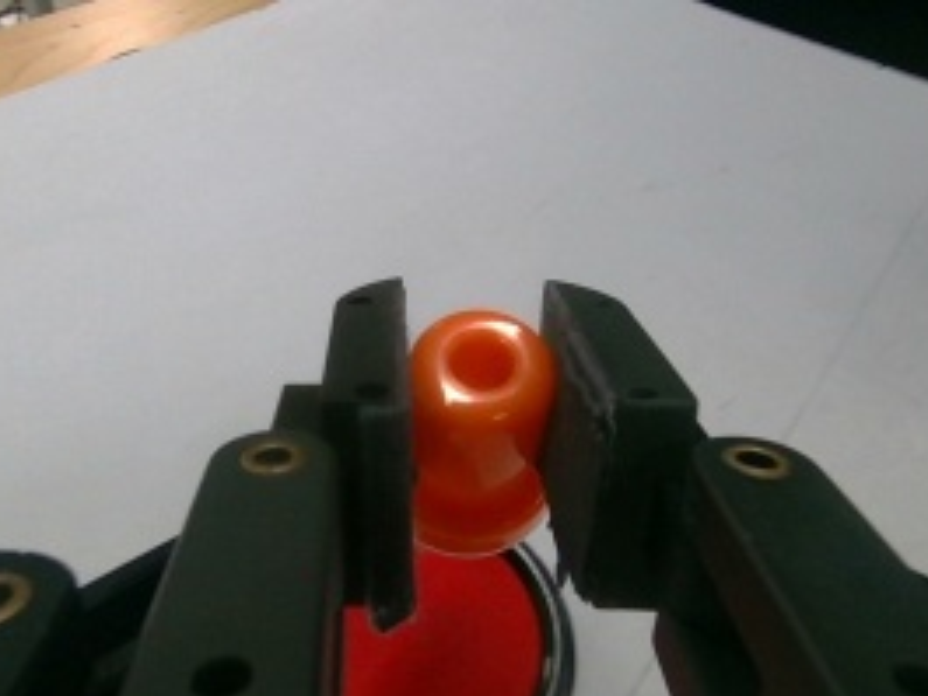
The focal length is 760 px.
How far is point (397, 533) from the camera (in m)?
0.079
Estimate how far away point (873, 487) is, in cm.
19.9
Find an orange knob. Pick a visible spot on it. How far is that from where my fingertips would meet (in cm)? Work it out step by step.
Where the fingertips would meet: pixel (453, 387), depth ≈ 10.8 cm
Orange knob: pixel (478, 358), depth ≈ 9.8 cm
Forward = object depth - fingertip depth = 9.8 - 10.8 = -1.0 cm
Right of the fingertips ≈ 0.3 cm
Down from the fingertips ≈ -0.3 cm
Distance = √(forward² + right² + down²) = √((-1.0)² + 0.3² + (-0.3)²) = 1.1 cm
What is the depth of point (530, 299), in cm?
23.6
